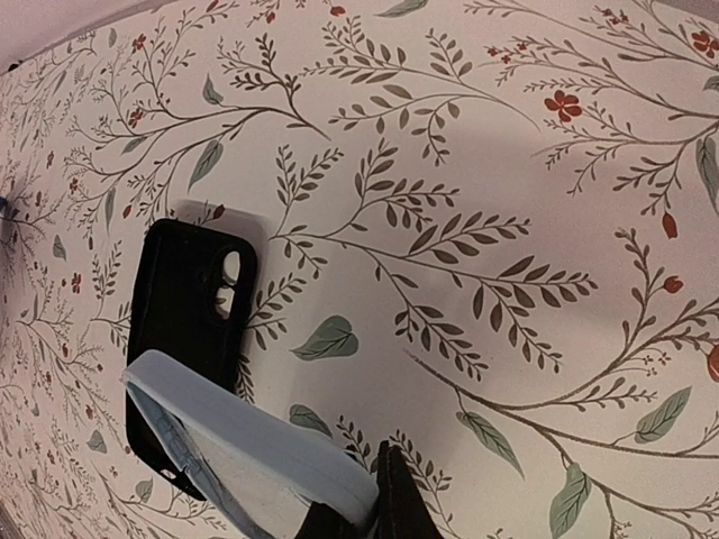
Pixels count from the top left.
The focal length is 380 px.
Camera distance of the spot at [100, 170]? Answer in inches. Roughly 9 inches
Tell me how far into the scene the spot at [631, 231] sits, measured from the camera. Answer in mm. Roughly 124 millimeters
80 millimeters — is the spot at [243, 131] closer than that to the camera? No
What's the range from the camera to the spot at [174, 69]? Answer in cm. Roughly 21 centimeters
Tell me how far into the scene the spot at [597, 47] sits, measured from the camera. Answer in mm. Roughly 128 millimeters
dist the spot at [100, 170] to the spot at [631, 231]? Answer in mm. Roughly 324 millimeters
